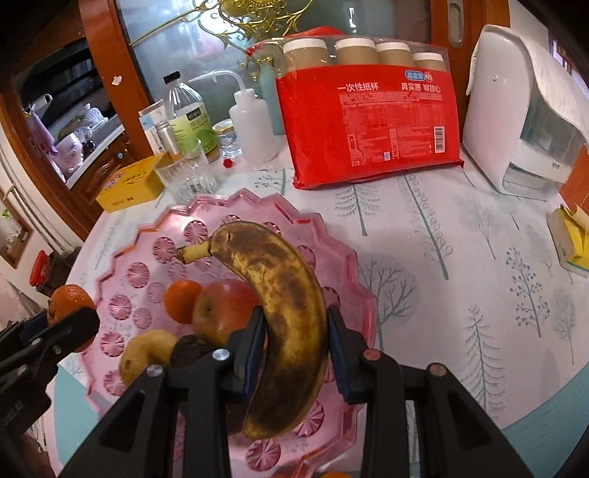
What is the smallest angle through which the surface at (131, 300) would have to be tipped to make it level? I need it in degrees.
42
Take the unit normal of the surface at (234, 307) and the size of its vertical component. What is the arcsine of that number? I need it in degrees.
71
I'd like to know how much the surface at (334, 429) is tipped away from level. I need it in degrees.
47
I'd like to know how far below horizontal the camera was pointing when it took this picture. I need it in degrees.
52
